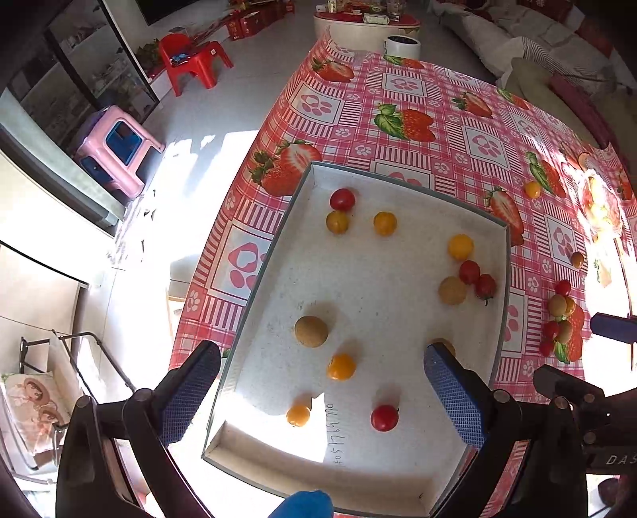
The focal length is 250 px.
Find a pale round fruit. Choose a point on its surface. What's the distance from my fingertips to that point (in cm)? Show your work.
Where the fingertips would meet: at (320, 336), depth ~ 13.1 cm
Pale round fruit: at (310, 330), depth ~ 18.1 cm
Ahead = object depth - fingertip depth = 18.1 - 13.1 = 5.0 cm
Right of the fingertips ~ -0.7 cm
Down from the fingertips ~ 0.9 cm
Distance = sqrt(ahead**2 + right**2 + down**2) = sqrt(5.0**2 + (-0.7)**2 + 0.9**2) = 5.1 cm
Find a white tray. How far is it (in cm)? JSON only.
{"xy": [372, 286], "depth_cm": 20.9}
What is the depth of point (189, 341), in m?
0.18
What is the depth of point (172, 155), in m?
1.05
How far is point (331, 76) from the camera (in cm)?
30.8
